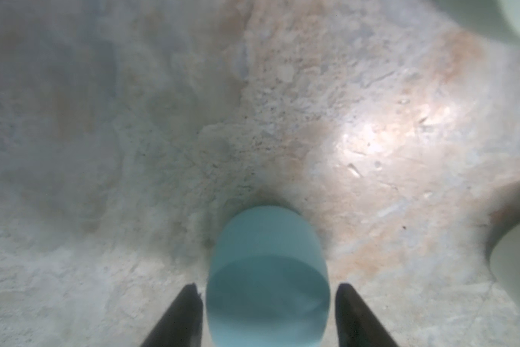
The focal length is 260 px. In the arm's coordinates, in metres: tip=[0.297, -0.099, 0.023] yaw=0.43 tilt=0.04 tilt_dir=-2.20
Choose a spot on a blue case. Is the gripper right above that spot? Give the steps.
Blue case: pixel (265, 287)
Going straight down, the gripper lands at: (266, 293)
Offset right in the image ≈ 0.000 m
Offset up in the image ≈ 0.020 m
Image right, in the arm's axes = (cos(yaw), sin(yaw)) = (cos(0.43), sin(0.43)) = (0.909, 0.417)
Image up, in the arm's axes = (-sin(yaw), cos(yaw)) = (-0.417, 0.909)
Move = offset right × image right + offset up × image up = 0.000 × (0.909, 0.417) + 0.020 × (-0.417, 0.909) = (-0.008, 0.018) m
Target = tip + move = (0.297, -0.099) + (-0.008, 0.018) = (0.289, -0.081) m
Length of the move = √((-0.008)² + 0.018²) = 0.01970 m
Lined up (within 0.02 m)? 0.01970 < 0.02, so yes
